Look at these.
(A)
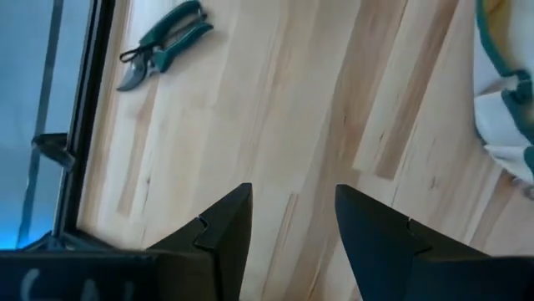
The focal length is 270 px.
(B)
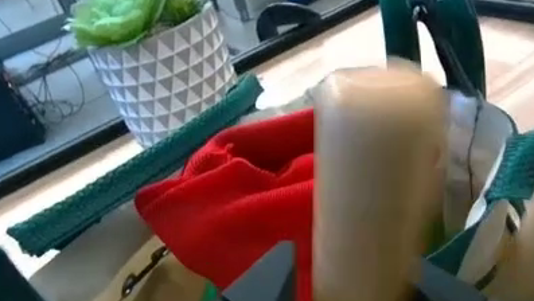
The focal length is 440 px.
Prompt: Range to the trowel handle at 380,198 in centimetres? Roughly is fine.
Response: Close to 7cm.

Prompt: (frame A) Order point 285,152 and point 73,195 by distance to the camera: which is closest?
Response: Looks like point 285,152.

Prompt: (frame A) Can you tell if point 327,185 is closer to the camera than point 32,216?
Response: Yes.

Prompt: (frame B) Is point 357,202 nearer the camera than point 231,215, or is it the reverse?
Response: Point 357,202, by the look of it.

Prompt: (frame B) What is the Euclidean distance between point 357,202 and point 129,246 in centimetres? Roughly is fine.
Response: Around 17cm, point to point.

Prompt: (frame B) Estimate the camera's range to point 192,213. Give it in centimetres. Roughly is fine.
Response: Depth: 16cm.

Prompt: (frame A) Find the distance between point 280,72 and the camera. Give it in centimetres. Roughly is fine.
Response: The depth is 31cm.

